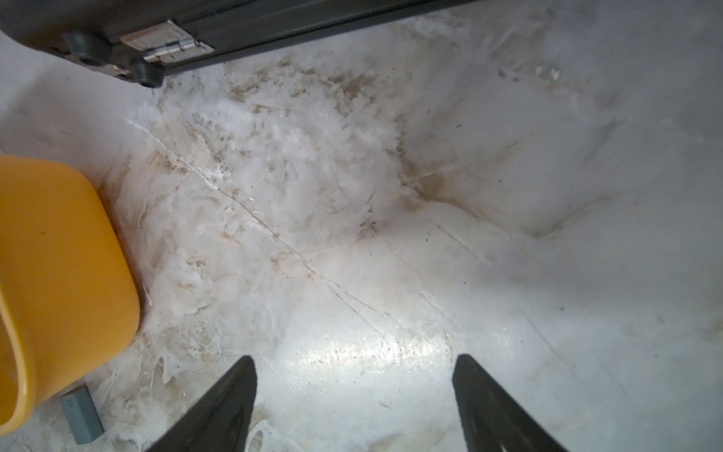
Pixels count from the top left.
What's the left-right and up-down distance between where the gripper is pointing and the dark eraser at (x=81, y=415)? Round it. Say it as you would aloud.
Left by ten inches and down by six inches.
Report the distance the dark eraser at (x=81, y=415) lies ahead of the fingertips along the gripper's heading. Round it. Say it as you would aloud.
Three inches.
